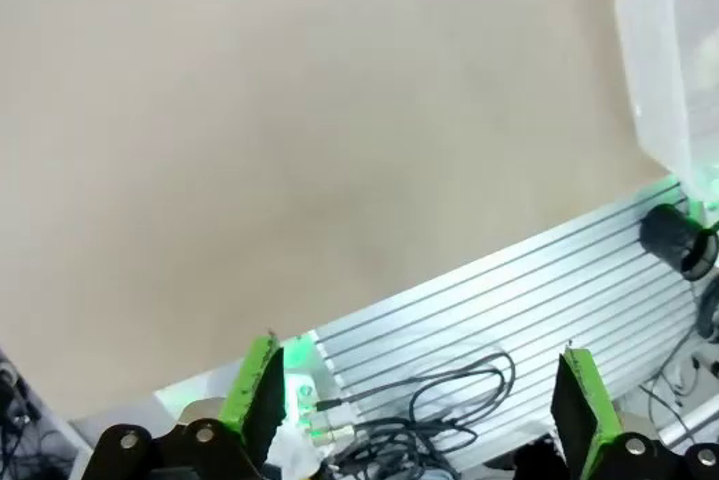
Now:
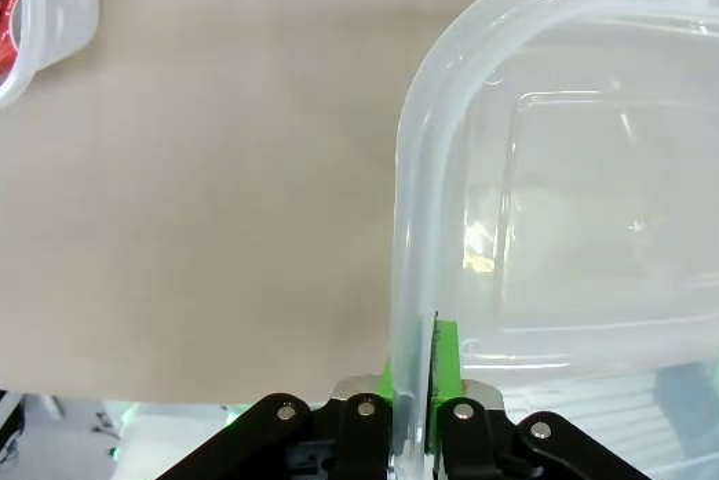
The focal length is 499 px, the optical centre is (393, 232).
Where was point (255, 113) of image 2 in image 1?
[242, 83]
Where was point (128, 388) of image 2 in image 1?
[196, 359]
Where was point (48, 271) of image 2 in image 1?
[103, 276]
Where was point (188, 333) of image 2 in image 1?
[235, 283]
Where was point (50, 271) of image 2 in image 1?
[104, 275]
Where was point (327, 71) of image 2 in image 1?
[286, 35]
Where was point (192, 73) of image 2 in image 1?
[185, 69]
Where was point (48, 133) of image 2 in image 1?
[77, 156]
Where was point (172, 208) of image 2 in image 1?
[197, 179]
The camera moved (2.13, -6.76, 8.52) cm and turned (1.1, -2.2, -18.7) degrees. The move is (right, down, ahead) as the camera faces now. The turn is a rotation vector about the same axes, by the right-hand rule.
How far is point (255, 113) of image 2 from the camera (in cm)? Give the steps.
Same point in image 1: (242, 83)
Lens distortion: too large to triangulate
Depth by eye ≈ 28.9 cm
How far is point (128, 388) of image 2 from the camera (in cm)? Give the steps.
Same point in image 1: (196, 359)
Lens distortion: too large to triangulate
Depth by eye ≈ 37.6 cm
